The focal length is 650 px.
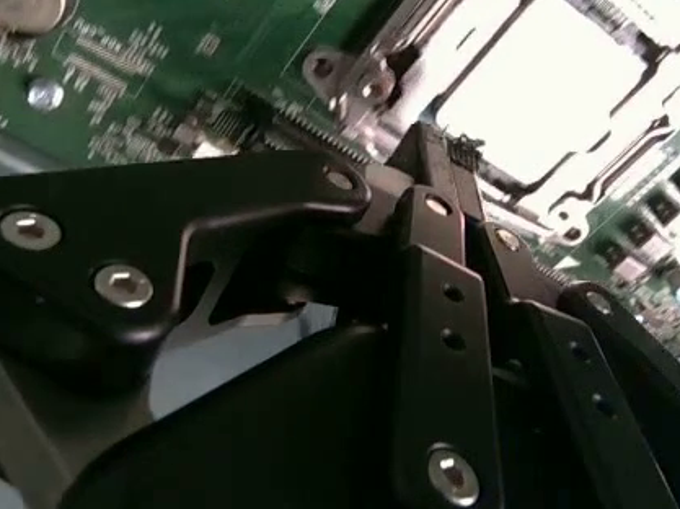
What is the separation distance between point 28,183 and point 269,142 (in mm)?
91

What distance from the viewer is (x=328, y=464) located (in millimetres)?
70

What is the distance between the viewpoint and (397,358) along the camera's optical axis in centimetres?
7.8

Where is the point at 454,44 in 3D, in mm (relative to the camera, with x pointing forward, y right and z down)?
(151, 28, -51)

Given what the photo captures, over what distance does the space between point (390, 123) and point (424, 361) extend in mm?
98

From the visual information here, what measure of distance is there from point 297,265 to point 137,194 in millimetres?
31

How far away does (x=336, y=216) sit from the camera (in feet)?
0.349

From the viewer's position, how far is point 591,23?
14.9 centimetres

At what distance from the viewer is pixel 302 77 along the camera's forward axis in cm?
16.3

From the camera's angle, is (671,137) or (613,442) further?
(671,137)

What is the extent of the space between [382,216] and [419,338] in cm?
4.0

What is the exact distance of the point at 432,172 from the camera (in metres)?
0.135

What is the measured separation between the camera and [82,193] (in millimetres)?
83

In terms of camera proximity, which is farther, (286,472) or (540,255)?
(540,255)

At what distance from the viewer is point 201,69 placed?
16.1cm

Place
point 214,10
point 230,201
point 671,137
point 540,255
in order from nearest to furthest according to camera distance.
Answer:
point 230,201 → point 214,10 → point 671,137 → point 540,255

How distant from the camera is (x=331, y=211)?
4.14 inches

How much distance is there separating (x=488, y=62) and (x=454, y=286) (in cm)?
8.0

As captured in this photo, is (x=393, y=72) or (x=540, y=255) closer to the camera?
(x=393, y=72)

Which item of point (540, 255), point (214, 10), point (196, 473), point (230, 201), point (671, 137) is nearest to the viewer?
point (196, 473)

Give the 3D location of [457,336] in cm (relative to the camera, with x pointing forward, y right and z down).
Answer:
(8.5, 1.6, 1.1)

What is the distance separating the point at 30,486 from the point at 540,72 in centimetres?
13.6

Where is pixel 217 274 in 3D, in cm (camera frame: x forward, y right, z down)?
(9.8, -1.8, 0.3)
